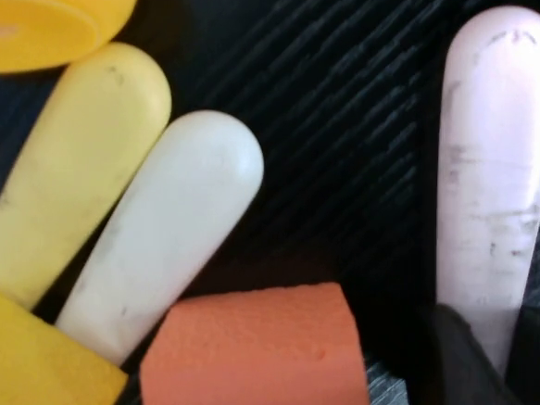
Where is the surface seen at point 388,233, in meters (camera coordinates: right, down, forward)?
(0.025, 0.006, 0.118)

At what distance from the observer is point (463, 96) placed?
103 mm

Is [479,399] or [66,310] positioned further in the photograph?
[66,310]

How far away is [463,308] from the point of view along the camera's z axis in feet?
0.365

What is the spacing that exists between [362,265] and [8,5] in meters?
0.080

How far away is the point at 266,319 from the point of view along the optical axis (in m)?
0.102

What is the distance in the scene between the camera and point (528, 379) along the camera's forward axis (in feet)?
0.342

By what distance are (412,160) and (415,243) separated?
1.7 cm

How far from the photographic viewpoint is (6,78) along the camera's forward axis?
11.2cm

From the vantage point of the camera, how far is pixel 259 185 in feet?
0.379

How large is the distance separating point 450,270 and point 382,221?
0.017m

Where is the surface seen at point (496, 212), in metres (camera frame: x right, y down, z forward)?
(0.042, 0.002, 0.105)

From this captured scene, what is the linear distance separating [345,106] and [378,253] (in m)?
0.032

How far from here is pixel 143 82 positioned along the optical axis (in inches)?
4.10

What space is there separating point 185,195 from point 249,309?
0.025 metres

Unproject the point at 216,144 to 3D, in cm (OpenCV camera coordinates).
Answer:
(-1.0, -1.1, 10.5)

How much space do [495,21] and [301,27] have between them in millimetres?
35

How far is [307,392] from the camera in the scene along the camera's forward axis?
89 millimetres

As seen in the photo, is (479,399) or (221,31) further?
(221,31)

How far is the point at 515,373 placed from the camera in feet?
0.360

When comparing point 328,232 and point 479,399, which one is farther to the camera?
point 328,232
